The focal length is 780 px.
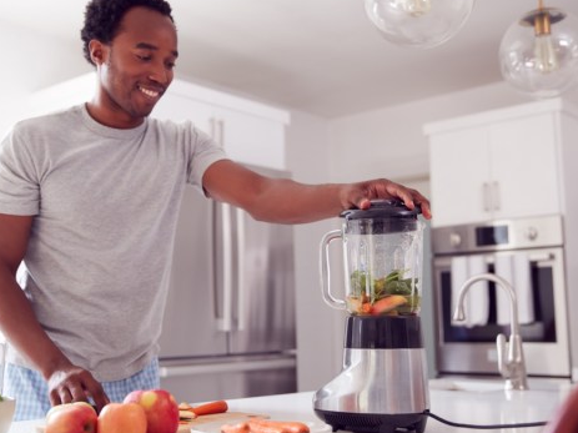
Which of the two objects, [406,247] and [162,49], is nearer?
[406,247]

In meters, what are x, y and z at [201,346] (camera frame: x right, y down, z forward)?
(-0.36, 0.53, 3.20)

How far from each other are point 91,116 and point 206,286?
163 centimetres

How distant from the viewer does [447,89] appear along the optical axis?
15.1 ft

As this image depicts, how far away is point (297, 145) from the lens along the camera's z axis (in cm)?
500

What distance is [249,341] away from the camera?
343cm

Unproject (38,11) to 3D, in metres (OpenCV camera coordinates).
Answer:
(-1.08, -0.88, 3.33)

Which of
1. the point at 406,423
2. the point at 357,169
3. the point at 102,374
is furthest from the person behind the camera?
the point at 357,169

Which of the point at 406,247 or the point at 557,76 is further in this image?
the point at 557,76

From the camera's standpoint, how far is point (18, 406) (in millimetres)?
1583

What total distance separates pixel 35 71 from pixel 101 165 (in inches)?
83.4

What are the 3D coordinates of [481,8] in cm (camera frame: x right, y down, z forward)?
(84, -91, 340)

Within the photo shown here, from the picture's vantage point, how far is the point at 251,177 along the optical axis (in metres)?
1.74

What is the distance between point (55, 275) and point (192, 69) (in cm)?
268

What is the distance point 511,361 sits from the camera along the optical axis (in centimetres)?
237

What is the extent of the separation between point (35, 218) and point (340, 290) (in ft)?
12.6

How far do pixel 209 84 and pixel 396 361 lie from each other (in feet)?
11.0

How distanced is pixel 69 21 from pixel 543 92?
2.16 m

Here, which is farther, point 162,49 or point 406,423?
point 162,49

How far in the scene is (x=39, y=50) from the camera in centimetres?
358

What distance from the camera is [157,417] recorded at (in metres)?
1.04

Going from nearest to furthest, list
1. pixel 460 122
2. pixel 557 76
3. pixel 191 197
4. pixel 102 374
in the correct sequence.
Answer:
pixel 102 374 → pixel 557 76 → pixel 191 197 → pixel 460 122

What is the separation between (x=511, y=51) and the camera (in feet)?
7.12
